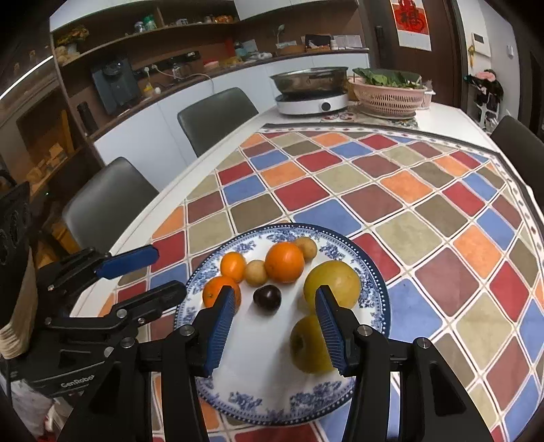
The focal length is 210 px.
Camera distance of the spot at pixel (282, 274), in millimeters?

I'd estimate 191 mm.

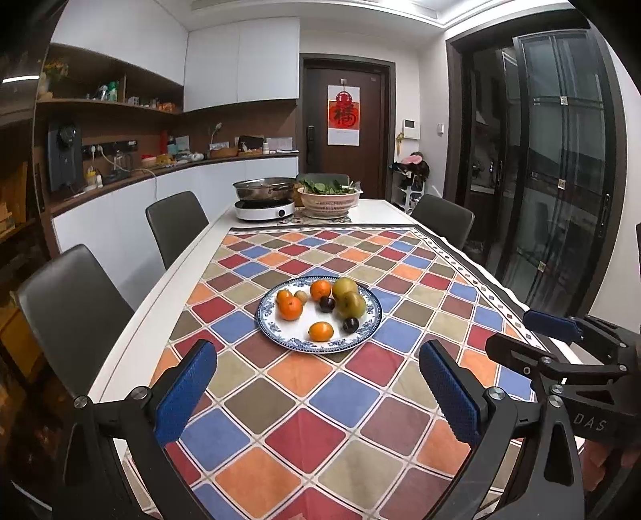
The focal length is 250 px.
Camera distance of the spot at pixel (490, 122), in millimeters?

I'd estimate 1738 mm.

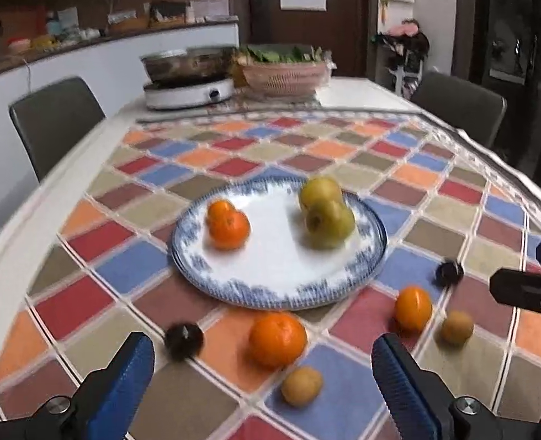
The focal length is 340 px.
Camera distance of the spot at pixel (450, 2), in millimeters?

I'd estimate 1521 mm.

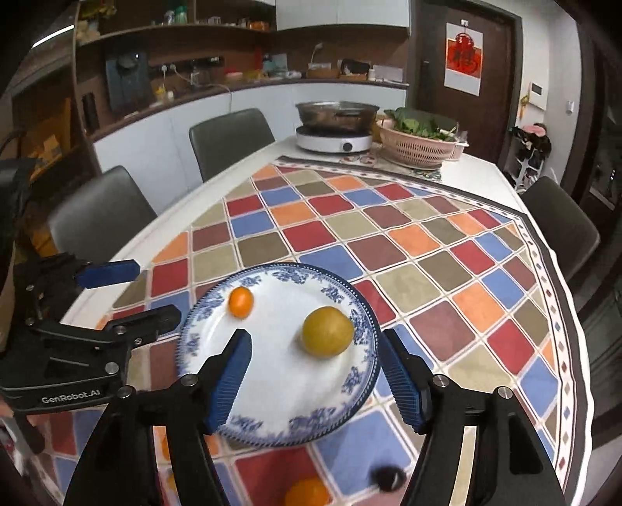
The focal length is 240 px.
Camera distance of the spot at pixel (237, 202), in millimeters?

I'd estimate 462 mm.

